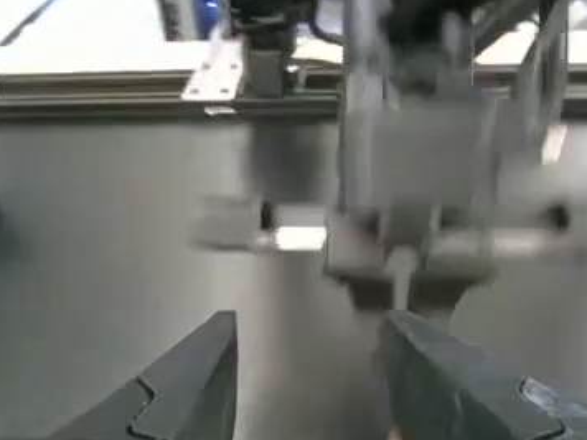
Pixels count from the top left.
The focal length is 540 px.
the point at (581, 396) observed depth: 287 millimetres
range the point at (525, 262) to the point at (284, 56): 279 millimetres
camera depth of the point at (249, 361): 309 millimetres
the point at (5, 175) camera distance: 467 millimetres
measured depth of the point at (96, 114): 538 millimetres
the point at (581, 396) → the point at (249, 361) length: 180 millimetres
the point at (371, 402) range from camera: 288 millimetres
